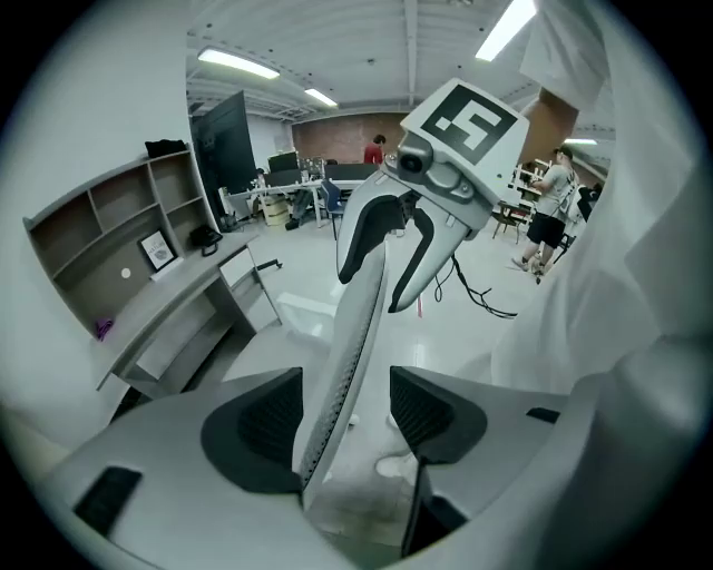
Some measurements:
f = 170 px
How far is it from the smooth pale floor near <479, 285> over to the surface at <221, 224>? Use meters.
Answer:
2.61m
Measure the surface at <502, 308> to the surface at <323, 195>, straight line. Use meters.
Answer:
2.40m
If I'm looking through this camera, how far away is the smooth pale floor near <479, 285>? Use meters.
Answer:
1.54m
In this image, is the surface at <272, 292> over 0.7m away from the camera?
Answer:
yes
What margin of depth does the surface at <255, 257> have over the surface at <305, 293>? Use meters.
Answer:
0.60m
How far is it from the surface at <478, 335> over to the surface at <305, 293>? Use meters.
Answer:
1.50m
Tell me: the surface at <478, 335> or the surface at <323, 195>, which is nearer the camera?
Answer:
the surface at <478, 335>
